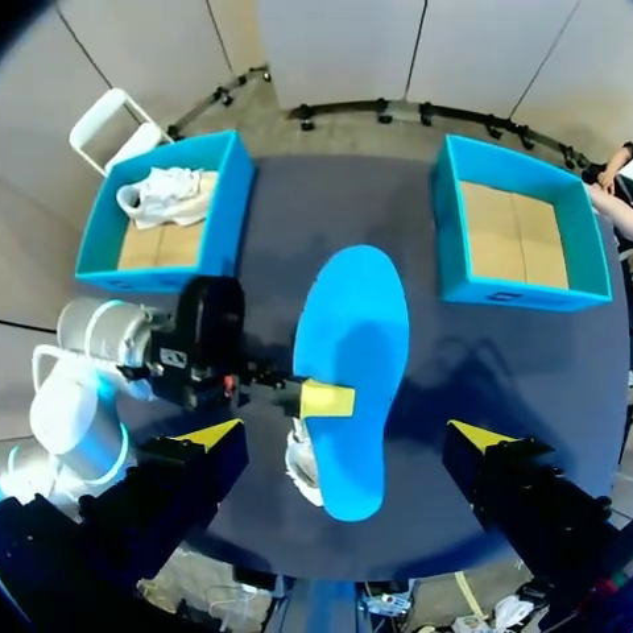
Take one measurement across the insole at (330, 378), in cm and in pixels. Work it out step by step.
True size ≈ 8.0 cm
Endpoints: (294, 372), (396, 390)
Size in the image = √((396 − 294)² + (390 − 372)²) = 104 px
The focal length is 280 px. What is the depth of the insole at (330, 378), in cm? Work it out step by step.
Distance = focal length × true size / size in the image = 280 × 8.0 / 104 = 21.5 cm
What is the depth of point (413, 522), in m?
0.455
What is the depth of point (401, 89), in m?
1.244
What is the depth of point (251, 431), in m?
0.482
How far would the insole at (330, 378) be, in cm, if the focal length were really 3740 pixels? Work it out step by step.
Distance = focal length × true size / size in the image = 3740 × 8.0 / 104 = 287.7 cm
